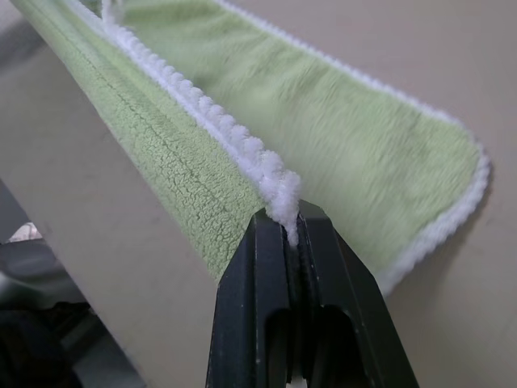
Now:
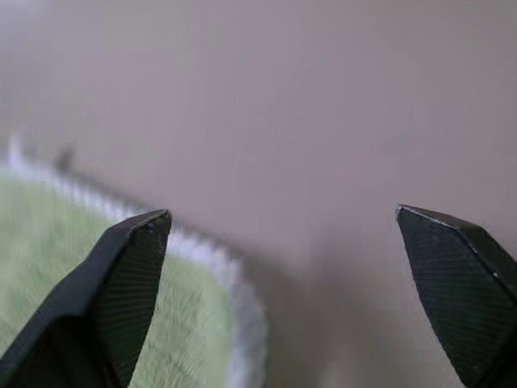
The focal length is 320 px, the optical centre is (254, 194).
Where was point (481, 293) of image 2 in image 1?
on the gripper
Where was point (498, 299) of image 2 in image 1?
on the gripper
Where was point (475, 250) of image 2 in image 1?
on the gripper
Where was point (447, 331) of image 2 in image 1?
on the gripper
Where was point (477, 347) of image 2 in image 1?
on the gripper
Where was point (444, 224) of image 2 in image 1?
on the gripper
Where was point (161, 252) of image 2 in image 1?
on the gripper
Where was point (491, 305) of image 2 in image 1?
on the gripper
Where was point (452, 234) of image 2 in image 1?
on the gripper
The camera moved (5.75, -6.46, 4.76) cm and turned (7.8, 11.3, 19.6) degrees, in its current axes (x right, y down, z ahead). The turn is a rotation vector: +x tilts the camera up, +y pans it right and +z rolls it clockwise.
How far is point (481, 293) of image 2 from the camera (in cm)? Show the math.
In image 1: it moves with the camera, so can't triangulate
Estimated depth: about 6.3 cm
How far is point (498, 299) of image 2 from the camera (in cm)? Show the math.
In image 1: it moves with the camera, so can't triangulate
Estimated depth: about 5.9 cm
